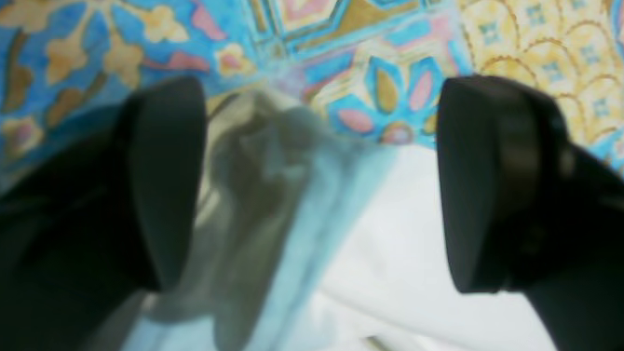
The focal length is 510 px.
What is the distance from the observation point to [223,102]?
0.579 ft

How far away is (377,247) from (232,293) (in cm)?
5.1

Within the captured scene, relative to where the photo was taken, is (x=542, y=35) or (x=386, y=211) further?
(x=542, y=35)

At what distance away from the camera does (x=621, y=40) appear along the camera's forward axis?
0.802ft

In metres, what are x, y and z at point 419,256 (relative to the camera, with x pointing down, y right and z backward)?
(0.029, 0.039, -0.182)

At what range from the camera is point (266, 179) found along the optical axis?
16.4 cm

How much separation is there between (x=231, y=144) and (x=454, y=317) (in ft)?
0.341

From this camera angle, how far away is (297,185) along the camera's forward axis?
6.46 inches

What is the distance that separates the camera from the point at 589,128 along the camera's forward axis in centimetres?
24.2

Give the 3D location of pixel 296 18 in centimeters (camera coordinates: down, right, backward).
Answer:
(-5.9, -0.6, -18.5)

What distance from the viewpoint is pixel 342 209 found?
16.9 centimetres

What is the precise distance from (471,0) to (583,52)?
0.229 feet

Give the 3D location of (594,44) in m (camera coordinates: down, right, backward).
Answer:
(-0.065, 0.140, -0.239)

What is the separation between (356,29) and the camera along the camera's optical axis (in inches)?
7.63

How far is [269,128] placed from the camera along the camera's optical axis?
173 mm

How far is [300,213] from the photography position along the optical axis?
16.4cm

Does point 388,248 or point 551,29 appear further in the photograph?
point 551,29

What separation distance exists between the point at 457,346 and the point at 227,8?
152 millimetres

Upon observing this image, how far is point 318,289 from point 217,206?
0.142 ft

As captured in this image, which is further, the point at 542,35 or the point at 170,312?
the point at 542,35

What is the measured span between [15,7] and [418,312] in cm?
16.6
